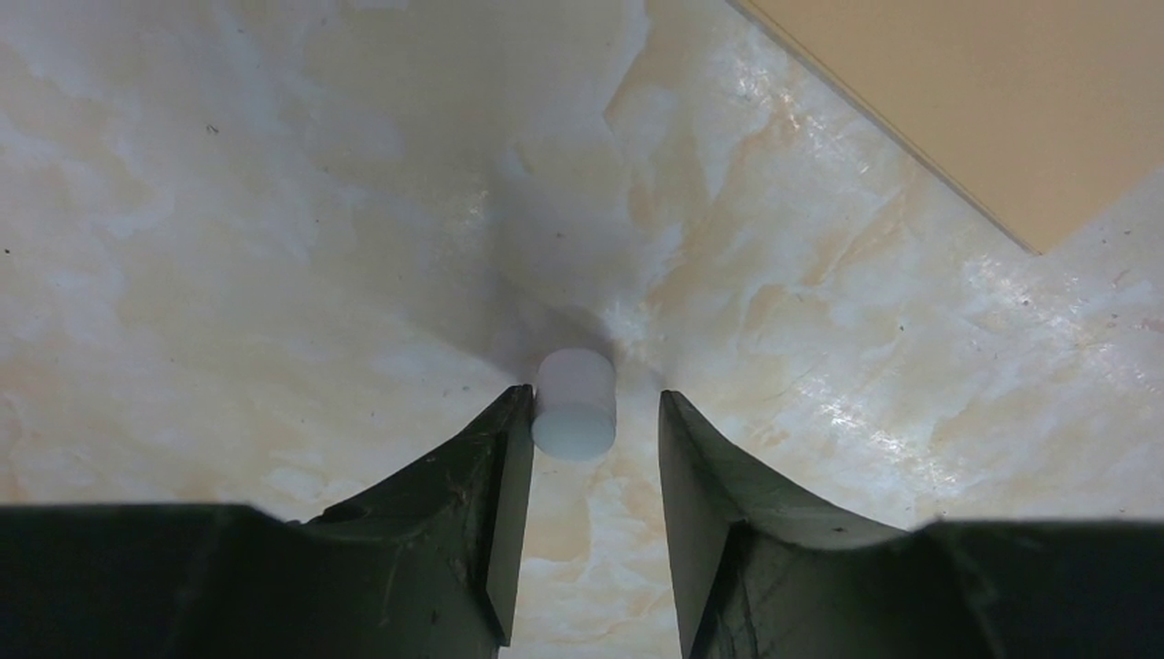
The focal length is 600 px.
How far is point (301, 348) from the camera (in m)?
0.150
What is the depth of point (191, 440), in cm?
17.1
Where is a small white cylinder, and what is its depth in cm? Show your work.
Position in the image: (575, 371)
Edge pixels: (574, 349), (574, 460)
Span in pixels = 460 - 349 = 111 px
Physical span ~ 2.7 cm
Depth = focal length * physical span / span in pixels = 600 * 2.7 / 111 = 14.6 cm
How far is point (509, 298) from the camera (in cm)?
14.0
